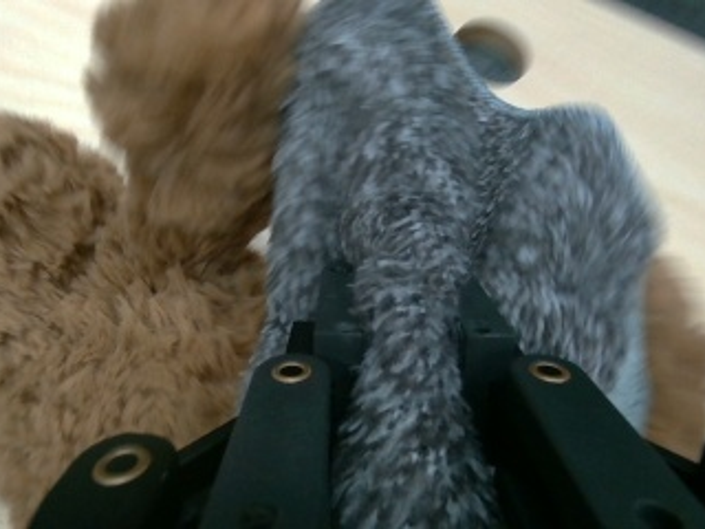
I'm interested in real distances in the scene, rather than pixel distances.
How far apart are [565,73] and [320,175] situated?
0.265 metres

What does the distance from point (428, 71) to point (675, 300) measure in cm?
22.7

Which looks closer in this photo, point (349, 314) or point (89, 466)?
point (89, 466)

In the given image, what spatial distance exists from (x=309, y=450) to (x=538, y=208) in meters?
0.077

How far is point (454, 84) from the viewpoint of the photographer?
11.3 cm

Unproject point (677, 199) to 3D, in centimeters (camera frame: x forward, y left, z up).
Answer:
(28.3, -19.3, 3.9)

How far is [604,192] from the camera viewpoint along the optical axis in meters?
0.113

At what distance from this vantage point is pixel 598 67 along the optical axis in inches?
12.12

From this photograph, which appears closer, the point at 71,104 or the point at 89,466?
the point at 89,466

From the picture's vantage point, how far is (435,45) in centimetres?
11.5

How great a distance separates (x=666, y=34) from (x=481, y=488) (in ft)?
1.229

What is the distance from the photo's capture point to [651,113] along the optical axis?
0.302m

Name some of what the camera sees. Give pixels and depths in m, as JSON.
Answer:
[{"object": "grey fuzzy garment", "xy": [435, 221], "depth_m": 0.091}]

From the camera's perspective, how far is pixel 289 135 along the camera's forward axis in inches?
4.35

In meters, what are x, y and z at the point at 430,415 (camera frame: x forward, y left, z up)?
(0.070, -0.011, -0.022)

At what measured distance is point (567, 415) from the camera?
62mm

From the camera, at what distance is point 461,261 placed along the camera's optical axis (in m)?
0.091

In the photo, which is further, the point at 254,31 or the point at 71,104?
the point at 71,104
